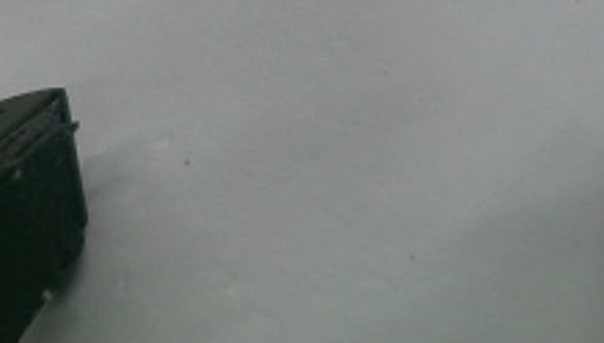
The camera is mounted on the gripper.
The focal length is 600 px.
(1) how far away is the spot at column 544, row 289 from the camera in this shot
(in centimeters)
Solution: About 9.4 centimeters.
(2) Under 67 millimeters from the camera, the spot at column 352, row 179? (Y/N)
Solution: N.
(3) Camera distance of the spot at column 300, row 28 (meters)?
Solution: About 0.110 meters.
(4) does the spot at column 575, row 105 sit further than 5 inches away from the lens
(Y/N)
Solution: N.
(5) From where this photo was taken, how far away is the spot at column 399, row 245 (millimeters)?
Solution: About 97 millimeters.
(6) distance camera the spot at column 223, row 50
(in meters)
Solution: About 0.110 meters.
